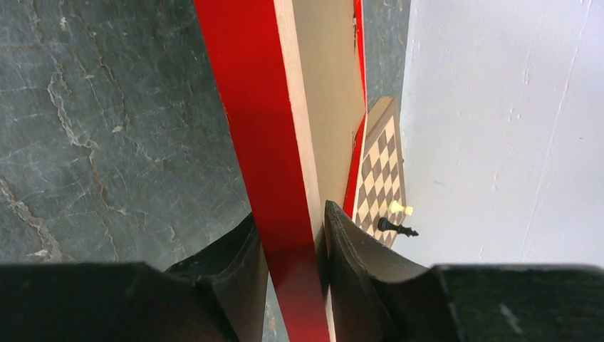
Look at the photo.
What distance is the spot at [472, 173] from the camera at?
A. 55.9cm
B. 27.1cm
A

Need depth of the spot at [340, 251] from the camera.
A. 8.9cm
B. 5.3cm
A

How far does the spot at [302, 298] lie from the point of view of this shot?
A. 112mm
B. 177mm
A

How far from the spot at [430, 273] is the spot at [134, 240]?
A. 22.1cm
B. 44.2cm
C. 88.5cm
A

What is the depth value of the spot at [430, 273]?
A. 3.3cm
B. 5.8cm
A

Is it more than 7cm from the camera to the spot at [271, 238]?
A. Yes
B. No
A

